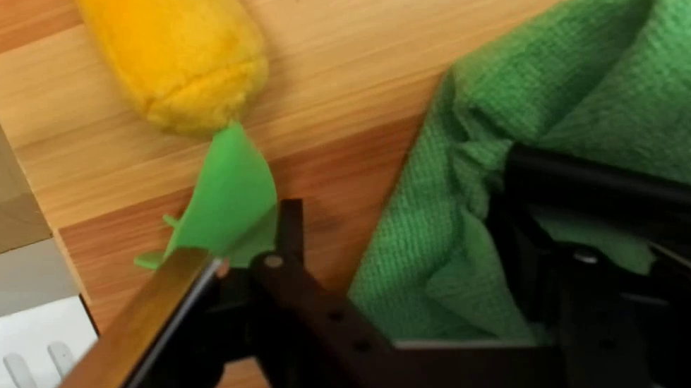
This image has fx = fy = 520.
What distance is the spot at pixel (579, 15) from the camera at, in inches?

Roughly 5.2 inches from the viewpoint.

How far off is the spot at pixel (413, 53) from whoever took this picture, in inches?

The spot at pixel (413, 53) sits about 6.1 inches away.

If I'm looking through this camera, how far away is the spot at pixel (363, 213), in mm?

171 millimeters.

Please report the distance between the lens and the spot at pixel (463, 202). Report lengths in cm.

The spot at pixel (463, 202) sits about 16.1 centimeters away.

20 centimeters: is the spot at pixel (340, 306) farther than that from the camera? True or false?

false

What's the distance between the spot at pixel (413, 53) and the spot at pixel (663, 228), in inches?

Close to 3.1 inches.

